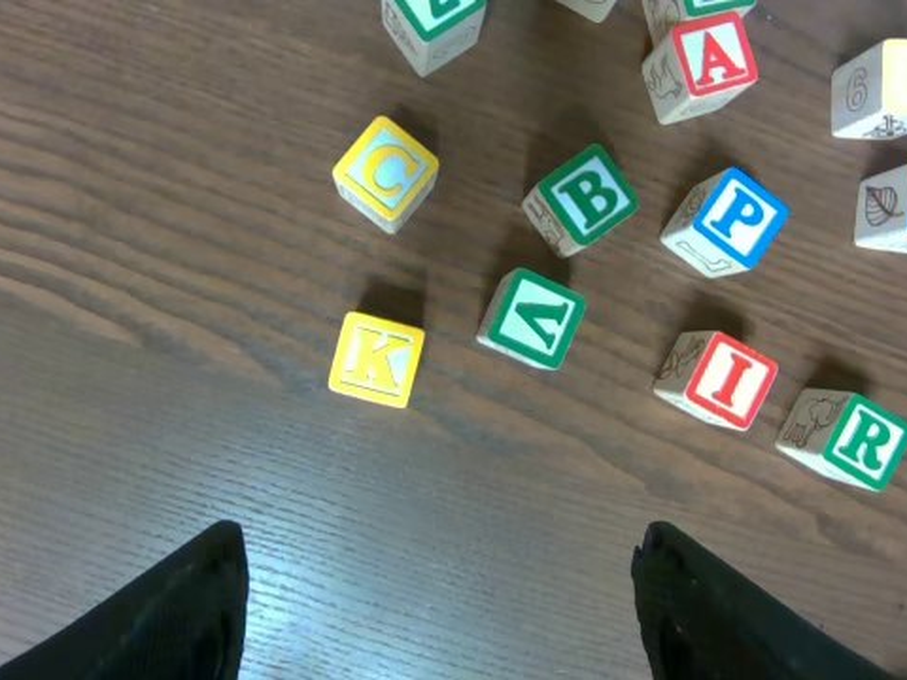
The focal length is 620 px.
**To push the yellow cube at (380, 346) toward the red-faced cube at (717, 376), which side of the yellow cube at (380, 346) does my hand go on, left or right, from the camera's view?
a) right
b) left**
b

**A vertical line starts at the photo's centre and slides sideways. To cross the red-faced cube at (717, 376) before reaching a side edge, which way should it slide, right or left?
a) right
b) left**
a

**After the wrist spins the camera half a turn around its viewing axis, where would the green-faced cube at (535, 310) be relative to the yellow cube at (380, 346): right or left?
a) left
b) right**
a

